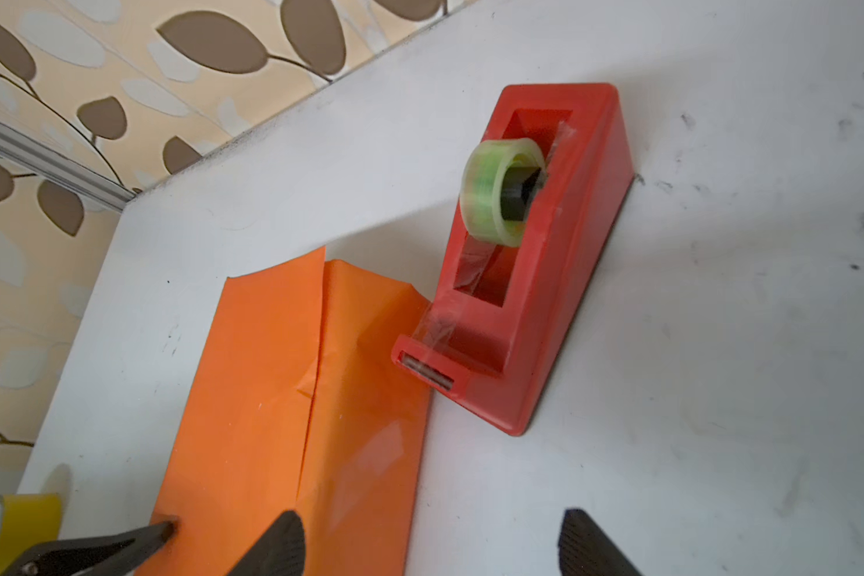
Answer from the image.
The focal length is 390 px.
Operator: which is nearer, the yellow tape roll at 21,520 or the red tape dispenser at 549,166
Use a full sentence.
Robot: Depth-wise, of the yellow tape roll at 21,520 and the red tape dispenser at 549,166, the nearer is the red tape dispenser.
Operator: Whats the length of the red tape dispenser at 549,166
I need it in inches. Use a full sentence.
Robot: Measured end to end, the red tape dispenser at 549,166 is approximately 5.6 in.
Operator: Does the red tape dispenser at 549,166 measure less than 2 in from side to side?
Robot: No.
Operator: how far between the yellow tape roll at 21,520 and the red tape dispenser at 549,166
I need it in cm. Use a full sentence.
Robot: From the yellow tape roll at 21,520 to the red tape dispenser at 549,166 it is 60.6 cm.
